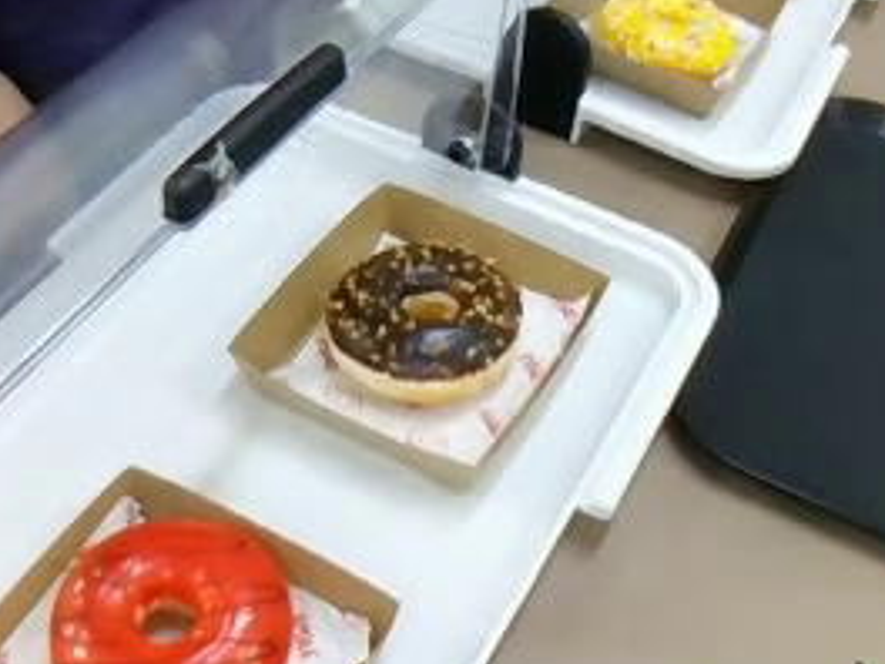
The horizontal direction the chocolate donut at (424, 320) must move in the image to reach the white plastic tray at (125, 394) is left.
Since the chocolate donut at (424, 320) won't move, the red donut at (175, 605) must go to the right in the image to meet it.
The white plastic tray at (125, 394) is the target; the vertical direction the red donut at (175, 605) needs to travel in the image is up.
The way the chocolate donut at (424, 320) must go, vertically in the frame, to land at the red donut at (175, 605) is down.
